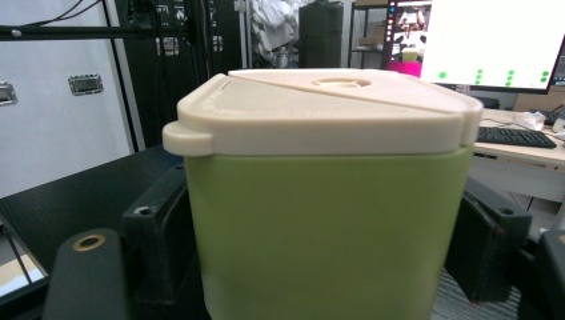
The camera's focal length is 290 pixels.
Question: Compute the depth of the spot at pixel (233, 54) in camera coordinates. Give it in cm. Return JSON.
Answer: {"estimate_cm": 231.0}

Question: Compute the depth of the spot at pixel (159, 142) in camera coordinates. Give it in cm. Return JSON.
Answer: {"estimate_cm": 196.3}

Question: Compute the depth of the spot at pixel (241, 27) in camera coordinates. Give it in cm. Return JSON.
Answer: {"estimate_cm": 233.3}

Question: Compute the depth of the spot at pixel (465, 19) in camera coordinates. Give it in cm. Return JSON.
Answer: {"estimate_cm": 108.6}

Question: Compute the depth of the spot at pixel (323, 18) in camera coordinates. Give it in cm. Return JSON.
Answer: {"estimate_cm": 212.8}

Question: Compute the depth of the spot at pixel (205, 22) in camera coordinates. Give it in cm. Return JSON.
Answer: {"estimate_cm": 119.7}

